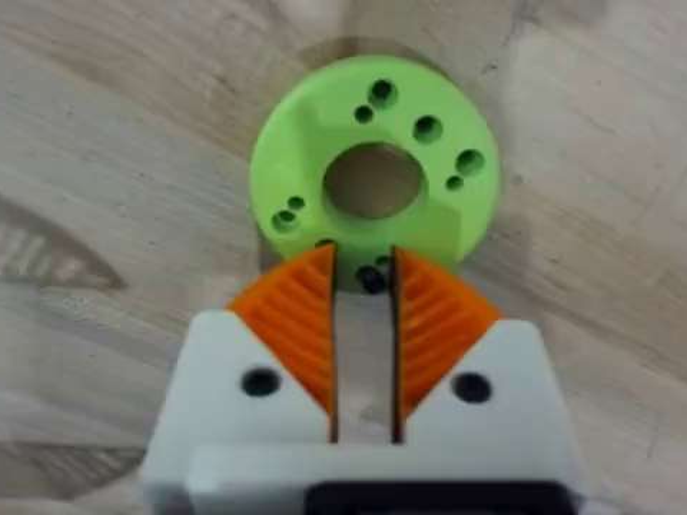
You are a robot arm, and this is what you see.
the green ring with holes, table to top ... 0.8 in
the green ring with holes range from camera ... 6.7 in
